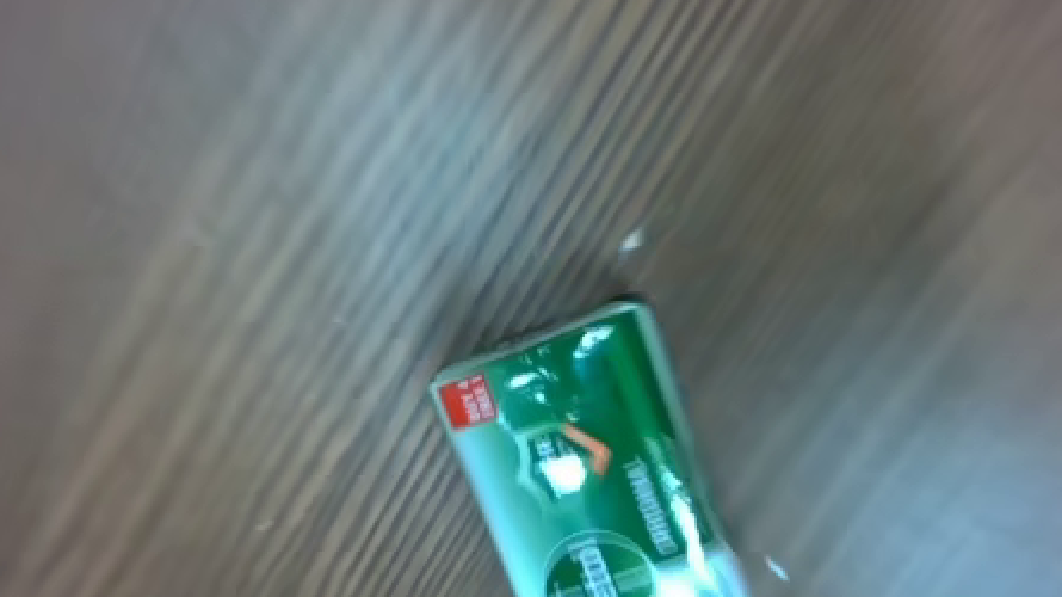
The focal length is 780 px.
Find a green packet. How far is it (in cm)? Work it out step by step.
Position in the image: (559, 409)
Edges: (502, 558), (702, 480)
Size in the image = sqrt((702 - 502)^2 + (558 - 480)^2) = 215 px
True size: about 5.2 cm
Depth = focal length * true size / size in the image = 780 * 5.2 / 215 = 18.9 cm
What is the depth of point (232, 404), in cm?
21.6
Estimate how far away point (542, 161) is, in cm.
19.6
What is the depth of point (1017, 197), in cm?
18.9
